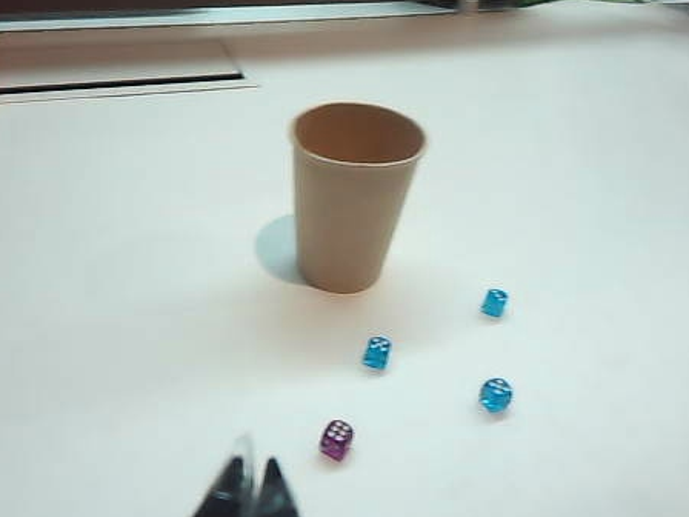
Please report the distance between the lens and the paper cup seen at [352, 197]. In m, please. I'd estimate 0.36 m.
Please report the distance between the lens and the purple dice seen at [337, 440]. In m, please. I'd estimate 0.31 m.
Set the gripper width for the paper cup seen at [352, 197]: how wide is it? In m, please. 0.06 m wide.
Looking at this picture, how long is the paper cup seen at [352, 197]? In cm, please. Estimated 11 cm.
